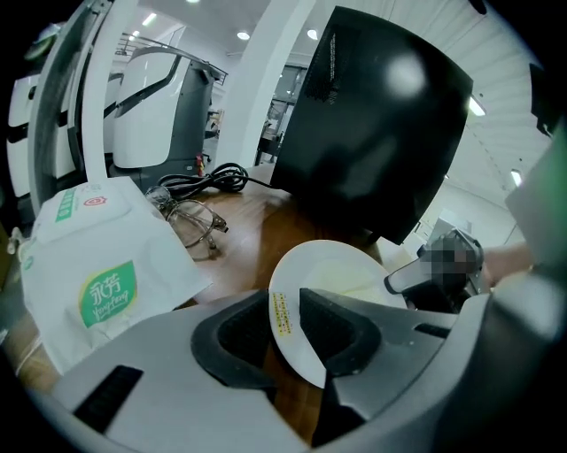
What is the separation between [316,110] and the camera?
0.22 metres

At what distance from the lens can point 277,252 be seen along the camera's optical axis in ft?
0.65

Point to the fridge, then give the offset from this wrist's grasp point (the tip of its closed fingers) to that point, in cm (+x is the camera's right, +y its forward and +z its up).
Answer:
[380, 133], offset (19.0, 9.5, 23.9)

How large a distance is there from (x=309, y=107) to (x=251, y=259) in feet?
1.01

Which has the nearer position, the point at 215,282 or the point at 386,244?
the point at 215,282

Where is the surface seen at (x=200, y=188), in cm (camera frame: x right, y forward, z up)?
(-15.5, 22.4, 6.8)

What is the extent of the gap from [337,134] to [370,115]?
83 mm

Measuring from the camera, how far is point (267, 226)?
235 mm

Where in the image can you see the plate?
(346, 274)

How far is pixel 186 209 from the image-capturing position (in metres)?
0.19

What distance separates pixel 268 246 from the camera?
0.659ft

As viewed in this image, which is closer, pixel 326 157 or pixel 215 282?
pixel 215 282

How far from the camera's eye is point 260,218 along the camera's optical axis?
0.24m

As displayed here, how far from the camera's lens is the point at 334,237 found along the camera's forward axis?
27.3 centimetres

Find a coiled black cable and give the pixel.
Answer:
(208,180)

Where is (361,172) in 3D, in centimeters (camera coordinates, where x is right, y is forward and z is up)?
(16.7, 25.0, 11.1)

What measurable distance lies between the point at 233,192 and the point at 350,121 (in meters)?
0.29

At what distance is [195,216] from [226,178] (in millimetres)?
111

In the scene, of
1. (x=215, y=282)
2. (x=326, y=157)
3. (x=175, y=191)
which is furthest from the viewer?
(x=326, y=157)

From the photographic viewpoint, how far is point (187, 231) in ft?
0.55
